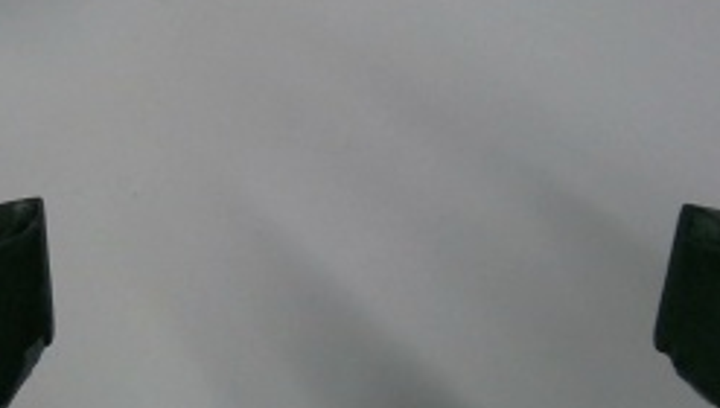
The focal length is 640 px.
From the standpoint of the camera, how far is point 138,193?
0.203m

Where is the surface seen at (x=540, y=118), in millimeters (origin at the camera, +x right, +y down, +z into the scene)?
(53, -26, 193)

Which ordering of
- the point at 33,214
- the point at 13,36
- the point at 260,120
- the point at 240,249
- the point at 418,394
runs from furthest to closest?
the point at 13,36 → the point at 260,120 → the point at 240,249 → the point at 418,394 → the point at 33,214

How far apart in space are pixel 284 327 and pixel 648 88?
0.125 meters

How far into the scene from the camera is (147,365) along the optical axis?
0.571 feet

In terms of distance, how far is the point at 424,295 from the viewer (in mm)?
172

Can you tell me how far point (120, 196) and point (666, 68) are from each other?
0.173 meters

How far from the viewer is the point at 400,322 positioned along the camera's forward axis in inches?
6.70

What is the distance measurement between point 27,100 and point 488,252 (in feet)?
0.594

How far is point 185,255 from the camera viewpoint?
0.621 ft

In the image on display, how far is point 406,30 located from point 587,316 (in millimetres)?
110

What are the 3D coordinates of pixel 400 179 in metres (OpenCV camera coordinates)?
(0.012, -0.008, 0.191)

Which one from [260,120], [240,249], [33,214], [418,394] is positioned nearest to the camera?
[33,214]

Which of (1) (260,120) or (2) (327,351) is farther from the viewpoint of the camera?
(1) (260,120)

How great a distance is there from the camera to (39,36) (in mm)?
250

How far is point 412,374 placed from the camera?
0.163 meters

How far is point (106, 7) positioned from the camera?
252 millimetres

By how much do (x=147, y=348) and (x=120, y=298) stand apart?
0.019 metres

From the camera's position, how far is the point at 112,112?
222 mm

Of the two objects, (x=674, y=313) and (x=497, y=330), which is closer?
(x=674, y=313)

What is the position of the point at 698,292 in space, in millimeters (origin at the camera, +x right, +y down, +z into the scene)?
(44, 11, 89)

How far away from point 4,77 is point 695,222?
248mm
